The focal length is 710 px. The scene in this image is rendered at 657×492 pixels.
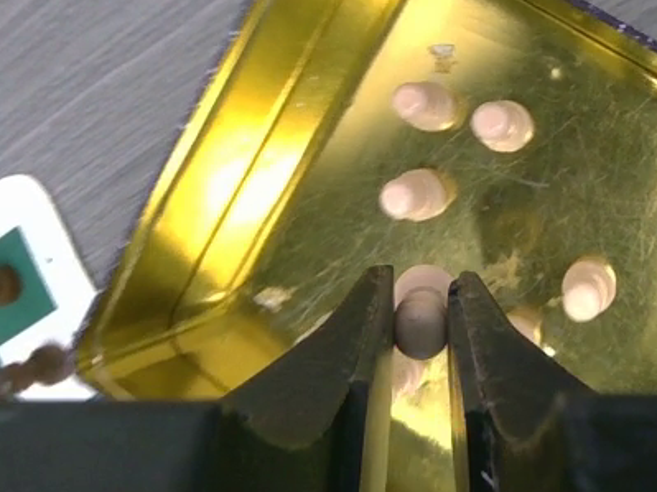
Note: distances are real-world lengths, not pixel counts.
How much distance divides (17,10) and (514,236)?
21.3 centimetres

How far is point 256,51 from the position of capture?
7.94 inches

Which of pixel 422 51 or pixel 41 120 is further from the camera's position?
pixel 41 120

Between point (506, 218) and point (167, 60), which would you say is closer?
point (506, 218)

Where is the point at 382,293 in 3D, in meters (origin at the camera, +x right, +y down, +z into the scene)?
(0.010, 0.008, 0.127)

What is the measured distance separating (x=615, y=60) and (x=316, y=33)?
0.306 feet

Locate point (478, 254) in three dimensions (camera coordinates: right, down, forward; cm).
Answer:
(4.9, 0.3, 22.6)

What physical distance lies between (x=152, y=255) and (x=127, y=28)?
0.324 ft

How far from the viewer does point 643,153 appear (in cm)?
20.1

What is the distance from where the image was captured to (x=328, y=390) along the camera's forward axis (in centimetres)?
8.5

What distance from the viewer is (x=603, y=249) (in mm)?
210

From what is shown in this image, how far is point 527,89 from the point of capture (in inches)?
8.39

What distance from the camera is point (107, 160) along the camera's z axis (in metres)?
0.283

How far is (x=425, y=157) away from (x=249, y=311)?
8.5 centimetres

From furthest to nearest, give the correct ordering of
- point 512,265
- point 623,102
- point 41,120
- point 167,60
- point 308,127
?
1. point 41,120
2. point 167,60
3. point 308,127
4. point 512,265
5. point 623,102

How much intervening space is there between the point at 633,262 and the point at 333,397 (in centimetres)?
15.5

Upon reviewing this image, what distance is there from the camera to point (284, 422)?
0.244 feet

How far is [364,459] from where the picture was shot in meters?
0.083

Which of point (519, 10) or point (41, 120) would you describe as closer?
point (519, 10)

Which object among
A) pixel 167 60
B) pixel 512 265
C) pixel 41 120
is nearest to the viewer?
pixel 512 265

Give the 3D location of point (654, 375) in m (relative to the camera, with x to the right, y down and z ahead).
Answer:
(0.100, 0.040, 0.209)

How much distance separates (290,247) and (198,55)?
78 millimetres

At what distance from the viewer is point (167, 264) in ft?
0.773
